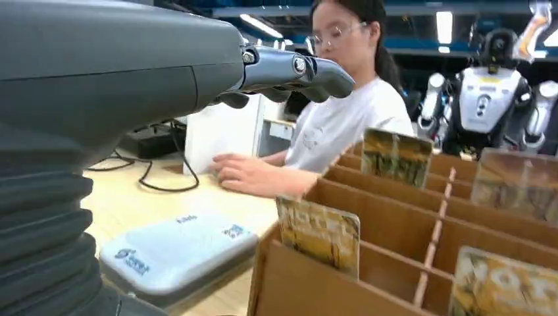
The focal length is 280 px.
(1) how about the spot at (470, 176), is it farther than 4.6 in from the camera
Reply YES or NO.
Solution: YES
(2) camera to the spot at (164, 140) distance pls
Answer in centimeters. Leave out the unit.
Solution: 58.9
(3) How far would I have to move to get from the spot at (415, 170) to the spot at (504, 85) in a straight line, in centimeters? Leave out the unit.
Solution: 162.3
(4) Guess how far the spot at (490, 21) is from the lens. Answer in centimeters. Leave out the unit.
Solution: 246.1
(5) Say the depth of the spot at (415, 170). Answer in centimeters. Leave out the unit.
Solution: 21.9
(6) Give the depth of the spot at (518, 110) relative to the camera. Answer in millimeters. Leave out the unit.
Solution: 1486
